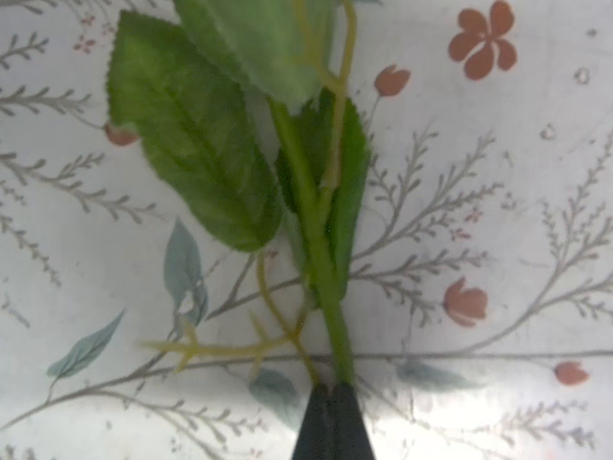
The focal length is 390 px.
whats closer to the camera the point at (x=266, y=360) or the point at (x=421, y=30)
Of the point at (x=266, y=360) and the point at (x=421, y=30), the one in front from the camera's view is the point at (x=421, y=30).
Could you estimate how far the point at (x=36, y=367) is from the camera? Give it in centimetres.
The estimated depth of the point at (x=36, y=367) from the camera is 12.0 cm.
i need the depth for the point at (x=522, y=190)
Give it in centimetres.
The z-distance from the camera to the point at (x=522, y=190) is 9.3 cm.
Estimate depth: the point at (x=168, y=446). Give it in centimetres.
The point at (x=168, y=446) has a depth from the camera of 11.9 cm.
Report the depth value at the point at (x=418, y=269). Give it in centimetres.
Along the camera's viewing axis, the point at (x=418, y=269) is 10.0 cm out.
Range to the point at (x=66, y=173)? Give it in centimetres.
The photo places the point at (x=66, y=173) at a depth of 10.7 cm.
